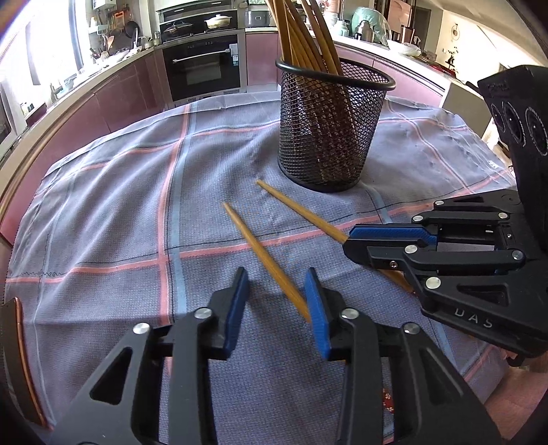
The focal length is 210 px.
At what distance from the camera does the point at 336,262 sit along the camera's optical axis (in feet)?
0.440

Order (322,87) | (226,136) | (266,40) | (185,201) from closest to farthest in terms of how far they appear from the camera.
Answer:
(322,87)
(185,201)
(226,136)
(266,40)

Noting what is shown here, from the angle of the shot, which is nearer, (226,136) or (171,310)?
(171,310)

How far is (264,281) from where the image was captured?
0.125 meters

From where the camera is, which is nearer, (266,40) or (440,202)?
(440,202)

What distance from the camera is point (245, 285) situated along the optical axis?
0.110 meters

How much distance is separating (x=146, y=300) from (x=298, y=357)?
0.100 m

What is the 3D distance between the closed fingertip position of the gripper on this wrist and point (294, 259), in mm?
16

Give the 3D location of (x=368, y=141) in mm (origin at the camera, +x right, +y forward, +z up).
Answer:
(72, 144, 62)

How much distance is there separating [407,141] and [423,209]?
0.127m

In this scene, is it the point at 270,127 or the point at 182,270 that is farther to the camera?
the point at 270,127

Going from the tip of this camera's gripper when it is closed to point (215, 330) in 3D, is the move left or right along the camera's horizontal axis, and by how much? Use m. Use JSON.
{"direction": "left", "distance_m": 0.023}

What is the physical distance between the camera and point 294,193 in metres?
0.168

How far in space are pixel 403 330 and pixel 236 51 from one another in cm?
240.4

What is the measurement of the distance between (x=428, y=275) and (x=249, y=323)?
98 mm

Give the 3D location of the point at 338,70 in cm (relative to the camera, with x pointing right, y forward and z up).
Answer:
(5.5, 14.2, 13.0)

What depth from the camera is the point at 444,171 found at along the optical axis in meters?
0.203

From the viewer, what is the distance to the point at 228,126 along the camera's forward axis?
0.742 ft

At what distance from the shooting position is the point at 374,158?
8.03 inches

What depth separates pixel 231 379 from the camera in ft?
0.294

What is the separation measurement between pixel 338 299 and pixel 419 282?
0.129 ft

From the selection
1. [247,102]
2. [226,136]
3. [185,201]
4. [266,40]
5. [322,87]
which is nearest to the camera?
[322,87]

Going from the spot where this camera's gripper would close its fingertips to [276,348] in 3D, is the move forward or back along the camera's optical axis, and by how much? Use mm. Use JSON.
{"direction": "back", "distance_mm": 29}

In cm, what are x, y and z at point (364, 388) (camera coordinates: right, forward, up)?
(2.5, 4.1, -4.7)

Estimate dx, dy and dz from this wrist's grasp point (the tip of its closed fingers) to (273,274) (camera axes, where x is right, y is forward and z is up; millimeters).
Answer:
(-1, -3, 2)

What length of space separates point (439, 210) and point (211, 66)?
7.798 ft

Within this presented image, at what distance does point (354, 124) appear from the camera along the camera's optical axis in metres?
0.125
